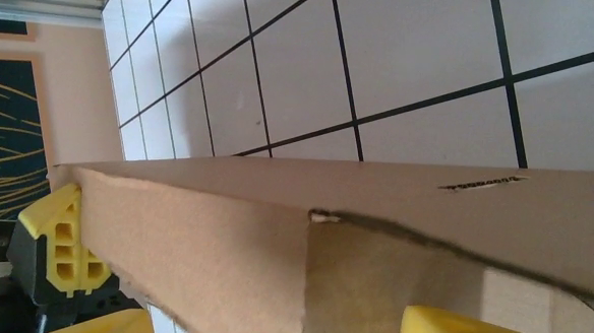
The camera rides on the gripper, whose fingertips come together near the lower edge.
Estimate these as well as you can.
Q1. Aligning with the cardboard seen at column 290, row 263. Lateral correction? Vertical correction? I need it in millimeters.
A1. 3 mm right, 15 mm up.

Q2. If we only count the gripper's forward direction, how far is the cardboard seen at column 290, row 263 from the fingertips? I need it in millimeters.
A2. 5 mm.

